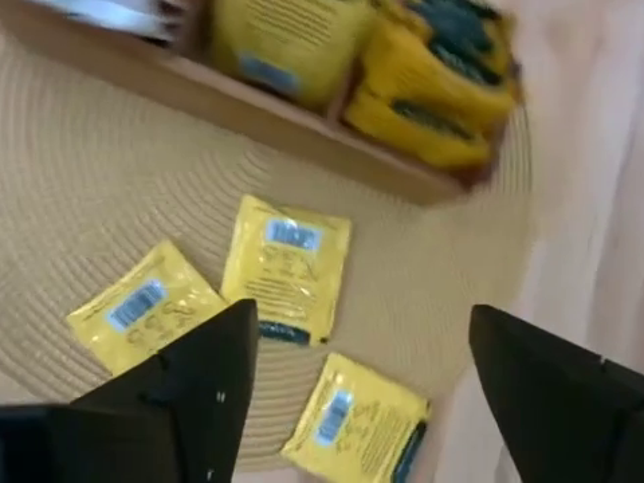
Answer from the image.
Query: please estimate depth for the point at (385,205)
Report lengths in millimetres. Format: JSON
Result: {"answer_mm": 266}
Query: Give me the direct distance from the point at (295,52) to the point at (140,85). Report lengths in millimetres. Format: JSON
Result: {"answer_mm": 84}
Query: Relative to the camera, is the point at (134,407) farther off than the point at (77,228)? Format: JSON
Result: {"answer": false}
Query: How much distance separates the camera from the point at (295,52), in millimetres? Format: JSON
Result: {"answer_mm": 199}
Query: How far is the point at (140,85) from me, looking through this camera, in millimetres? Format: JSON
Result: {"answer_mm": 222}
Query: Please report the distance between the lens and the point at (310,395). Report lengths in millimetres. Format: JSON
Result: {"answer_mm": 247}
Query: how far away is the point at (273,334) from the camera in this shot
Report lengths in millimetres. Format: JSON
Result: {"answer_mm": 242}
